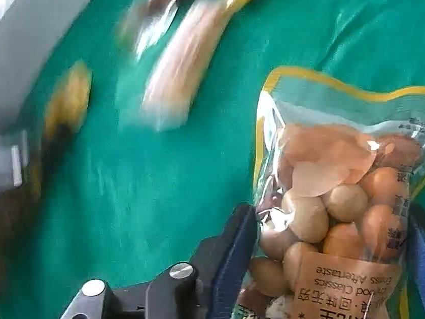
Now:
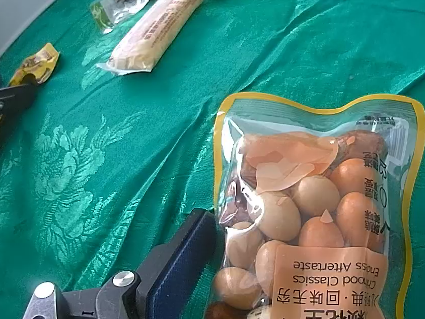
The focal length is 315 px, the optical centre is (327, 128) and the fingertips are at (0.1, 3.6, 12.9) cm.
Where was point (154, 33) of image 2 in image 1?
[186, 62]
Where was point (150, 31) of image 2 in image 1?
[182, 60]
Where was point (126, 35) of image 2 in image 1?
[157, 63]
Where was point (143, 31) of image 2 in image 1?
[175, 59]
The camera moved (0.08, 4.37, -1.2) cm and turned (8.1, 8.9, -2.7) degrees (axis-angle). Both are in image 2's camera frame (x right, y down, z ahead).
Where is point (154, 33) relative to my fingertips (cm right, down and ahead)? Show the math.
Same point in image 1: (186, 62)
Lens distortion: too large to triangulate
Depth ≈ 18.0 cm
Right of the camera ≈ -11.5 cm
Down from the camera ≈ -6.4 cm
Offset = (right, down, depth) - fingertips = (-11.5, -6.4, 18.0) - (0.1, 3.6, 12.9) = (-11.6, -10.0, 5.1) cm
If I closed now, would that point be between the fingertips? no
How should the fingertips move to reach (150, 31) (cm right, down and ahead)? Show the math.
Same point in image 1: (182, 60)
Lens distortion: too large to triangulate
Depth ≈ 18.0 cm
Right of the camera ≈ -11.8 cm
Down from the camera ≈ -6.5 cm
Offset = (right, down, depth) - fingertips = (-11.8, -6.5, 18.0) - (0.1, 3.6, 12.9) = (-11.9, -10.1, 5.1) cm
If I closed now, would that point be between the fingertips? no
